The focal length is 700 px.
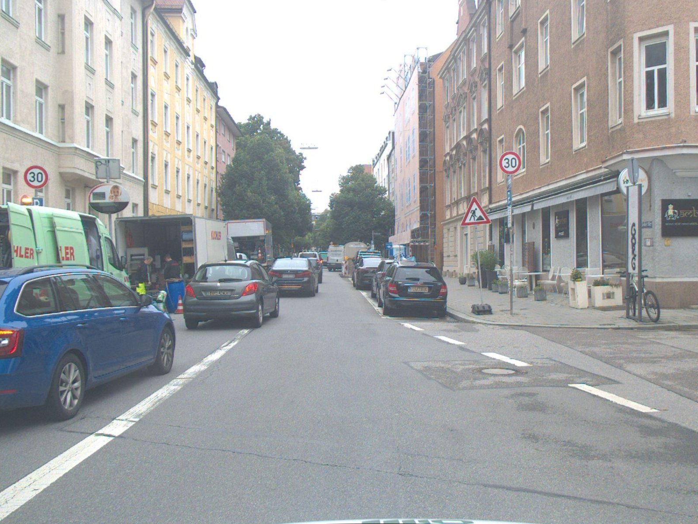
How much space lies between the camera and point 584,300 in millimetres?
18527

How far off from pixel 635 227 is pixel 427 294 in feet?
18.3

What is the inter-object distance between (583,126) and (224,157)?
57085 mm

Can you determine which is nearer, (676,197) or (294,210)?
(676,197)

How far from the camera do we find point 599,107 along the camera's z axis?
21.3 metres

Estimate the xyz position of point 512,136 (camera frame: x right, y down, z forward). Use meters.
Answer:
(7.44, -5.44, 31.71)

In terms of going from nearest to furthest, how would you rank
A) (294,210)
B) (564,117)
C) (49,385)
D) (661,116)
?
(49,385), (661,116), (564,117), (294,210)

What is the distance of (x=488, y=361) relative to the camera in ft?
34.1

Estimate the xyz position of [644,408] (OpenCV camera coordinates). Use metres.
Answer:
(3.05, 1.45, 7.17)

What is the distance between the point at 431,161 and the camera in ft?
189

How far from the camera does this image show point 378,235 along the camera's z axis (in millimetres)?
79585

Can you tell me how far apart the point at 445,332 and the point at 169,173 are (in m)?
38.4

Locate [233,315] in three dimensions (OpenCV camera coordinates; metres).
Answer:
(-2.49, 1.10, 15.39)

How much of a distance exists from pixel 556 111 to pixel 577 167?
10.0ft

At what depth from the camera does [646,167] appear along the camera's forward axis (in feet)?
58.8

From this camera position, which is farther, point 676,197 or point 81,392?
point 676,197

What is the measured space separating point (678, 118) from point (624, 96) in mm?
1608

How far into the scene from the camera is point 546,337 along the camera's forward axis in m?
13.4

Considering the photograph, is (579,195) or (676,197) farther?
(579,195)

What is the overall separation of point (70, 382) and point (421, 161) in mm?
50375

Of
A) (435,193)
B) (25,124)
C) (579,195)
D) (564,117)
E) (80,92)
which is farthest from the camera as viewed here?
(435,193)

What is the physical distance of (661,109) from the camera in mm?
17723

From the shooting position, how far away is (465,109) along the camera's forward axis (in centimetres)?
4286
